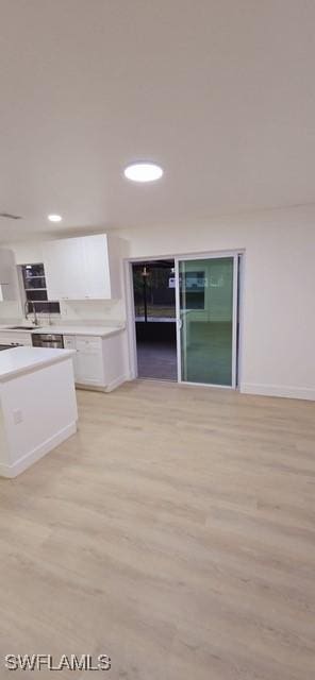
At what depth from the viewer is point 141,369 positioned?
529cm

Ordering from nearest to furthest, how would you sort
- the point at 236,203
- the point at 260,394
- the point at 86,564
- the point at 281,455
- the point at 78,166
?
the point at 86,564, the point at 78,166, the point at 281,455, the point at 236,203, the point at 260,394

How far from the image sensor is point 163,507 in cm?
202

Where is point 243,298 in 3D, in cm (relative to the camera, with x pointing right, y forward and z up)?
(114, 384, 56)

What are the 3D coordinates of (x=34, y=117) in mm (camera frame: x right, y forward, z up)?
(-646, 1518, 1172)

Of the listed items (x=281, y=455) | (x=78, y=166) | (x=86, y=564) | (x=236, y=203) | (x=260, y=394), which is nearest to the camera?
(x=86, y=564)

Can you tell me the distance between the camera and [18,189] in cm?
262

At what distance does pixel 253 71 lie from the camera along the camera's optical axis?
124 cm

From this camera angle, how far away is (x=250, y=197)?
301 centimetres

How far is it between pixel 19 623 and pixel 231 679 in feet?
3.12

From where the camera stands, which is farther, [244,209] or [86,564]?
[244,209]

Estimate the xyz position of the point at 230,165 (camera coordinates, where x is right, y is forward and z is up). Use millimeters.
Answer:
(552, 2186, 1325)

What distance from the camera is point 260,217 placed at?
11.7ft

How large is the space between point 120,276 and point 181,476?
119 inches

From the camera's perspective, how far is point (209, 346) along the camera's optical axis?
4.39 m

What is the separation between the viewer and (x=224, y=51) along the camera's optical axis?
112 centimetres

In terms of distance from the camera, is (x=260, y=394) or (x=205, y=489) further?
(x=260, y=394)

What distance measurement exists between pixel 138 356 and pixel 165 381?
67.4 inches

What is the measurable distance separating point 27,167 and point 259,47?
1.71 metres

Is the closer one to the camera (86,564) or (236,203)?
(86,564)

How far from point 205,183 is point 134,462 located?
2.56 m

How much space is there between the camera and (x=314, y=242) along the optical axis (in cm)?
340

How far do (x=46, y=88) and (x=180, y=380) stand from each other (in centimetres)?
376
